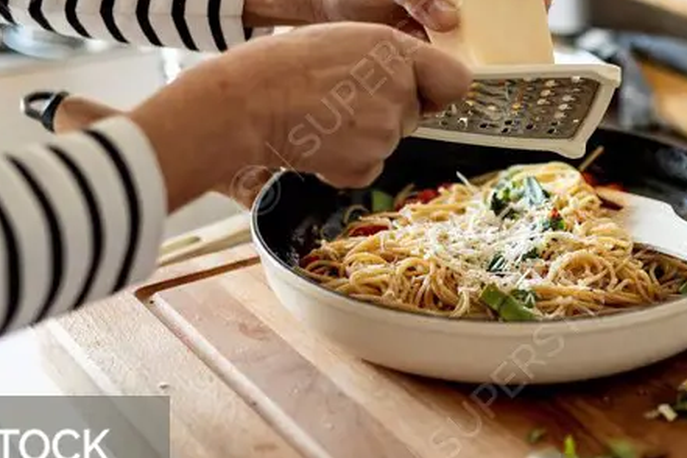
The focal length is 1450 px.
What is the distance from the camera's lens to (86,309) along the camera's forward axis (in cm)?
108

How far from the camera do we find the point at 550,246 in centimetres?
99

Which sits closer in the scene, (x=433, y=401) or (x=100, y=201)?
(x=100, y=201)

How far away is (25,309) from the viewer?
0.67 metres

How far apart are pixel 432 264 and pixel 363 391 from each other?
10 cm

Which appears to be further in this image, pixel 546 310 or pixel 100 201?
pixel 546 310

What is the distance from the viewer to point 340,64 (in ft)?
2.57

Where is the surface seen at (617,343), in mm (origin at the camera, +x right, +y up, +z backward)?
(166, -70, -874)

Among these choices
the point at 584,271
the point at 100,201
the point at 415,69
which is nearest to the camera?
the point at 100,201

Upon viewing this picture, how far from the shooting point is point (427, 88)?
82 cm

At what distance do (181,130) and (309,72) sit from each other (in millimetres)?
84

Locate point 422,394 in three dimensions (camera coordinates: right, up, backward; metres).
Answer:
(0.05, -0.11, -0.93)

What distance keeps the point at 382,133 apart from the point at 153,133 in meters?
0.15

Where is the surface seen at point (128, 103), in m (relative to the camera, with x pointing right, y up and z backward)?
(-0.27, 0.16, -1.88)

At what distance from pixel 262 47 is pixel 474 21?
0.20 meters

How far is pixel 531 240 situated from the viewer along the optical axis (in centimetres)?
100

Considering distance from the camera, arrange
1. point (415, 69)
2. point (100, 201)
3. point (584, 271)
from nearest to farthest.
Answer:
point (100, 201)
point (415, 69)
point (584, 271)

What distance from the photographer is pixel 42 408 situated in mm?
1115

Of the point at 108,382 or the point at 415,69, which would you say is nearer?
the point at 415,69

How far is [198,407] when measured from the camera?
3.10 feet

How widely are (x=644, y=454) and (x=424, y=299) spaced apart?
193 mm

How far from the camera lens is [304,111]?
77 centimetres

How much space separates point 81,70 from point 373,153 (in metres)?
1.09
